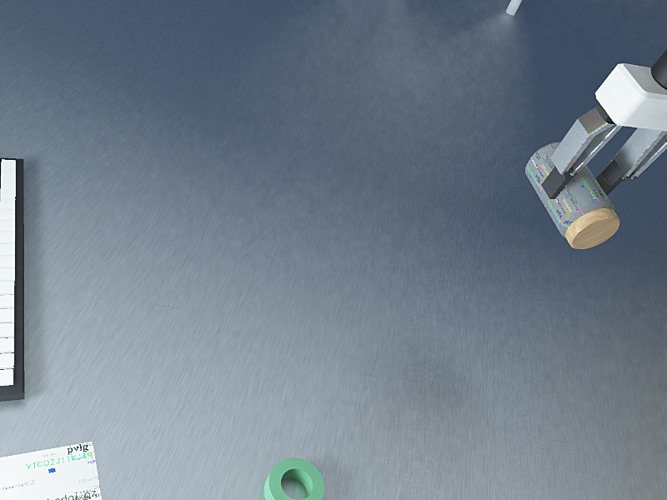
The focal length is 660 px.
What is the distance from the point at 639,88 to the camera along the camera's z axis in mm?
632

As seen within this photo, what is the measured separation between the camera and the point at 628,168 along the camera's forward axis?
0.748m

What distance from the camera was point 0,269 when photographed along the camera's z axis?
28.12 inches

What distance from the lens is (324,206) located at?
999mm

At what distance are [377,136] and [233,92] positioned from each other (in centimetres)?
26.7

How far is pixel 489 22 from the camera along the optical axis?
1827mm

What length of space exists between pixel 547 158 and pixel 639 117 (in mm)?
138

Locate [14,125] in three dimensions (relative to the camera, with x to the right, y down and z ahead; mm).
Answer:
(-442, -173, 915)

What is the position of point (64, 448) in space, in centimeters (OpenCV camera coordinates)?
(-25.0, 18.5, 61.3)

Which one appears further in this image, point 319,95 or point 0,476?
point 319,95

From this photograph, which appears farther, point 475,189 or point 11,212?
point 475,189

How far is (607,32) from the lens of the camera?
2.096 metres

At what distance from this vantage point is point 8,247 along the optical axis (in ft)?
2.426

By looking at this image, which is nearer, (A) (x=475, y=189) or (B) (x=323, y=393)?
(B) (x=323, y=393)

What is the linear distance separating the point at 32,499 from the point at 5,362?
0.452 feet

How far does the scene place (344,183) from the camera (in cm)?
105.8

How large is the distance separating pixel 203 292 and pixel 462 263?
1.338 feet
